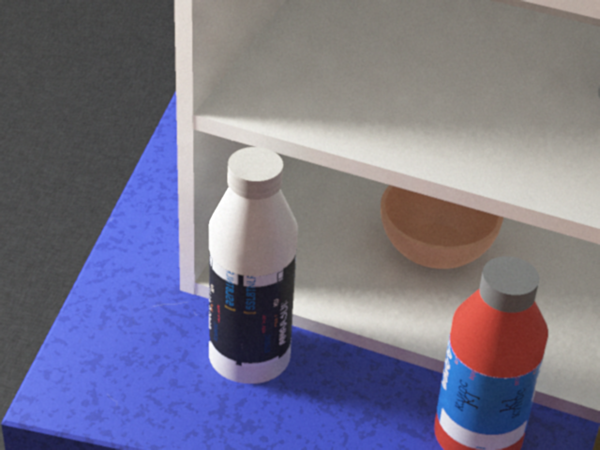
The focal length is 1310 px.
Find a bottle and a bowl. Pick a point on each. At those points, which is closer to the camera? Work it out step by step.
Bottle: at (492, 361), depth ≈ 70.0 cm
Bowl: at (436, 229), depth ≈ 89.2 cm
Depths: 70.0 < 89.2
Answer: bottle
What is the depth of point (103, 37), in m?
2.468
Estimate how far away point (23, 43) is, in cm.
243.8
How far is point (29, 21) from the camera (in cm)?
249.8
